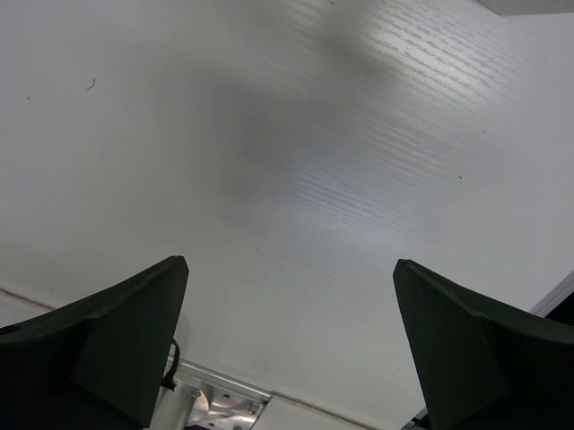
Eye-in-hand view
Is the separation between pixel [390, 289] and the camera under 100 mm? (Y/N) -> N
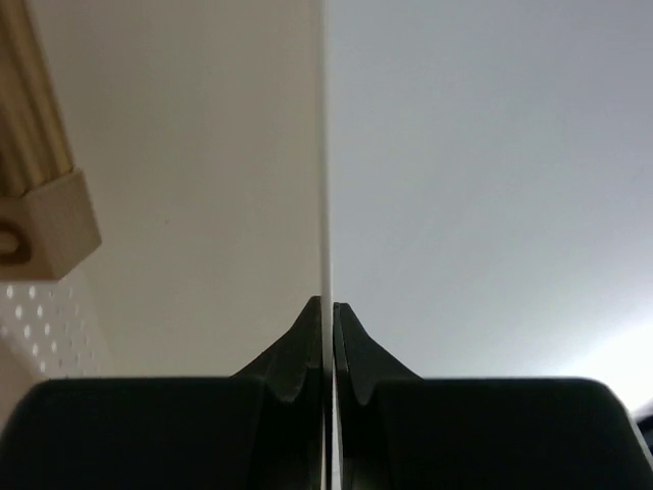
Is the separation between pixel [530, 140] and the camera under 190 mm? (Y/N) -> N
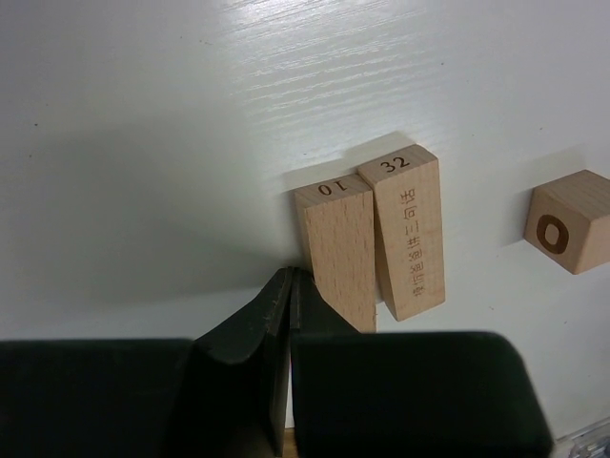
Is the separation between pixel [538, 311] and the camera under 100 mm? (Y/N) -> N
